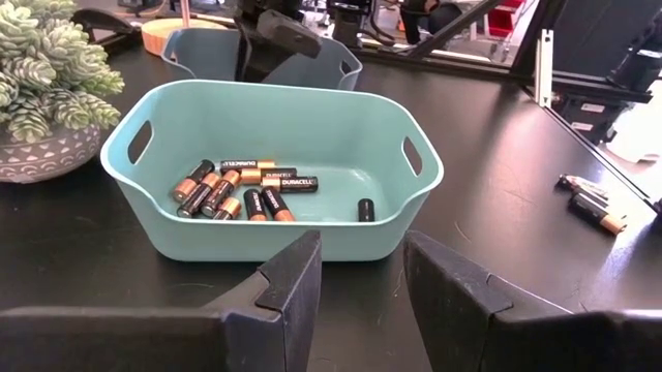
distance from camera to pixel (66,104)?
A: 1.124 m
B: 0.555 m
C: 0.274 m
C
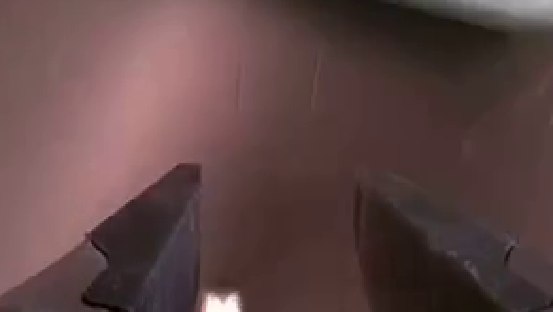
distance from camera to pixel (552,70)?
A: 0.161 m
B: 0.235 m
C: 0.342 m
B
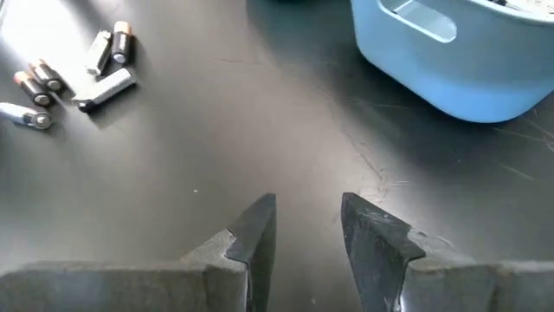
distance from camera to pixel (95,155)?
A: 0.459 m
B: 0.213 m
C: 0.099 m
B
